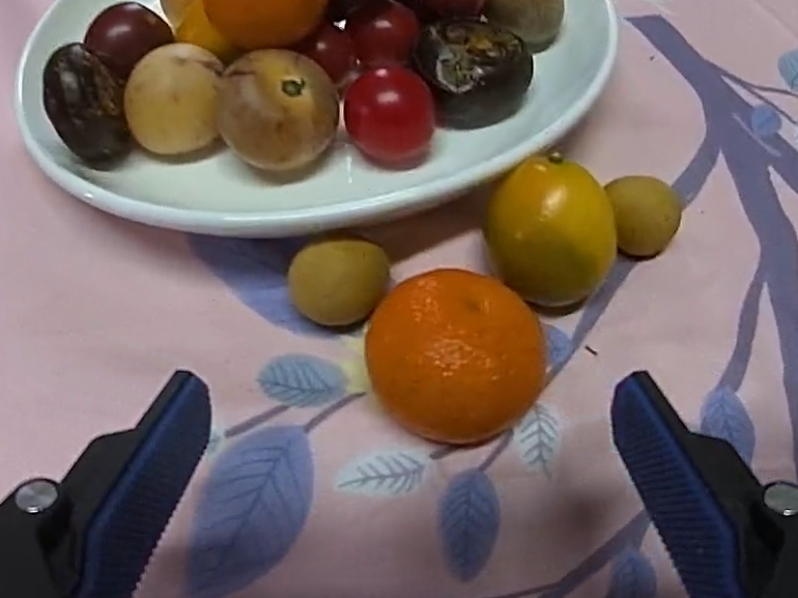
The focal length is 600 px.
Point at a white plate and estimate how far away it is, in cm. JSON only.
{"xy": [584, 85], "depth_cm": 19.8}
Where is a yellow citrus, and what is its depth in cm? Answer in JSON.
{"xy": [550, 232], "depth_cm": 15.2}
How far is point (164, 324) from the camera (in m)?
0.171
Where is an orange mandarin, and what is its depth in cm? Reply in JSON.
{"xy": [455, 355], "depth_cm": 13.1}
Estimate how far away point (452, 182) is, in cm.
16.0
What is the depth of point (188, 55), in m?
0.192
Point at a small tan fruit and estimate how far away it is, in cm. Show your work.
Position in the image: (337, 279)
Opposite edges: (339, 238), (339, 329)
Apparent span = 329 − 238 = 91 px
Actual span ≈ 2.6 cm
Distance from the camera = focal length × actual span / apparent span = 600 × 2.6 / 91 = 17.1 cm
